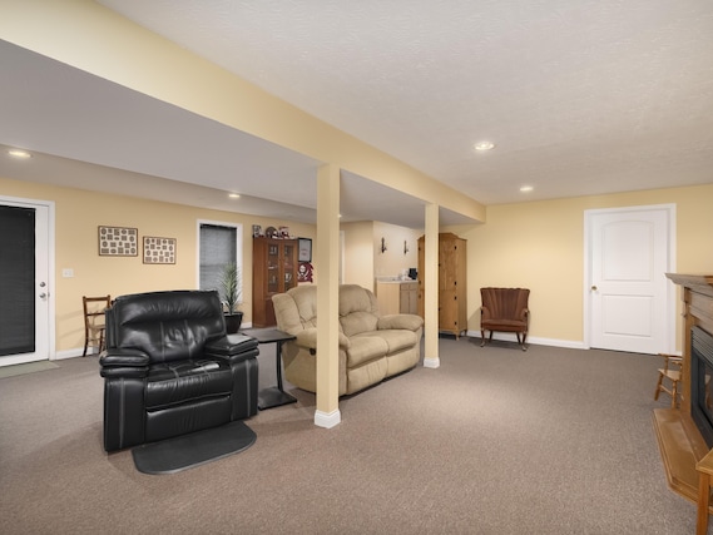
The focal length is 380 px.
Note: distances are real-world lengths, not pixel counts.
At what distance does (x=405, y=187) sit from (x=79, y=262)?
4.52 meters

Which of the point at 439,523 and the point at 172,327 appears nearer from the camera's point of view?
the point at 439,523

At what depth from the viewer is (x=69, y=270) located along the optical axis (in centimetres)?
492

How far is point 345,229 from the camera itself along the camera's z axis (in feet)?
27.4

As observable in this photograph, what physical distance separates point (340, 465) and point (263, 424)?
84 centimetres

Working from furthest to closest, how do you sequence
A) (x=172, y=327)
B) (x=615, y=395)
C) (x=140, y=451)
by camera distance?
(x=615, y=395)
(x=172, y=327)
(x=140, y=451)

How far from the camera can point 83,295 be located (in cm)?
507

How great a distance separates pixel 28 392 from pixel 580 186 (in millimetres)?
6769

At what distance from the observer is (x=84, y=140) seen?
232 centimetres

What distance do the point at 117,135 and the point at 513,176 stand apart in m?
4.06

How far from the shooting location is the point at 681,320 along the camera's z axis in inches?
204

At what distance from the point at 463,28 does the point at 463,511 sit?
2.38 m

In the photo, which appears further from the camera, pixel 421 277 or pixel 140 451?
pixel 421 277

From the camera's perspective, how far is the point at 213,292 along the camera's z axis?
3482 millimetres

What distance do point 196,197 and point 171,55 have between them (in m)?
4.08

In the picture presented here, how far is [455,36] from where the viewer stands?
1848 mm

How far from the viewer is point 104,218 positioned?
5257 mm

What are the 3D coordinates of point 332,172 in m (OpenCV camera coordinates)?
(-0.19, -0.74, 2.93)

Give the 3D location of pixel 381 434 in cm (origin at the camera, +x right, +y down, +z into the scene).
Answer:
(18, 124, 281)

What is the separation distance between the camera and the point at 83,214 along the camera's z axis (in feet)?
16.5

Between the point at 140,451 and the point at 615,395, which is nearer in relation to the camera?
the point at 140,451

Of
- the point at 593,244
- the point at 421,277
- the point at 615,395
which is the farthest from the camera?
the point at 421,277

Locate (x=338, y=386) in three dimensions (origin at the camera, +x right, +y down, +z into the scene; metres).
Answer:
(-0.16, 1.05, 3.32)
